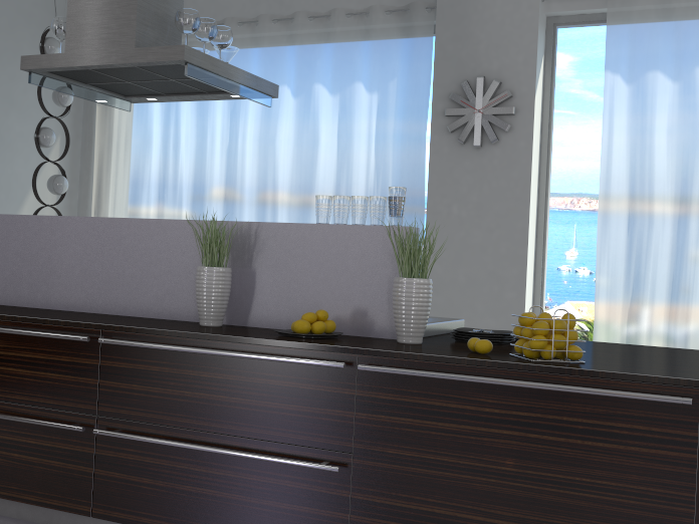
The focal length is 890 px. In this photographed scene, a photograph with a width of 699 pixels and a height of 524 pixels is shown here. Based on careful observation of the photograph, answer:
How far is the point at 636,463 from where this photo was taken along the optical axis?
269 centimetres

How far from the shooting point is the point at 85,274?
413 centimetres

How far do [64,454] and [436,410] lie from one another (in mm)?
1578

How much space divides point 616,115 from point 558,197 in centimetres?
69

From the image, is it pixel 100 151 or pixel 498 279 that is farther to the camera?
pixel 100 151

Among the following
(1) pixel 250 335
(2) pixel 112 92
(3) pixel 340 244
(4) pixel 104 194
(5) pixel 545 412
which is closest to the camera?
(5) pixel 545 412

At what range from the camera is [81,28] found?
4257 millimetres

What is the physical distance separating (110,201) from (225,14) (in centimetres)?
190

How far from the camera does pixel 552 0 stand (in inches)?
249

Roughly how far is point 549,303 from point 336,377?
143 inches

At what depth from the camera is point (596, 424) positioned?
274cm

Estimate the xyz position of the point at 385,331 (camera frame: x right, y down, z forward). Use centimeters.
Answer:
(14, 28, 353)

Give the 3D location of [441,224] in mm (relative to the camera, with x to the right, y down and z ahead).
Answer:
(663, -273, 6448)

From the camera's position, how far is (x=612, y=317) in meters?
6.03

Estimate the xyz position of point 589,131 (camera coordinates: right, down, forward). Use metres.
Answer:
(1.69, -0.93, 6.32)

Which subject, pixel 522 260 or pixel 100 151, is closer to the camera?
pixel 522 260

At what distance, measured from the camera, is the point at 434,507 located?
9.65 ft

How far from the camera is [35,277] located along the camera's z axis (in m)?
4.25

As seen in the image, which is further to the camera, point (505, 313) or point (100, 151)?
point (100, 151)

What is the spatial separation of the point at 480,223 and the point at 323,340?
3275mm

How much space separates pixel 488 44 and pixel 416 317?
3.58 metres

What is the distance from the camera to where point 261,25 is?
7.12 m

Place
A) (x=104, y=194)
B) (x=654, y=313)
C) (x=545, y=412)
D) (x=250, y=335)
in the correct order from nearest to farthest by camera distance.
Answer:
(x=545, y=412) < (x=250, y=335) < (x=654, y=313) < (x=104, y=194)
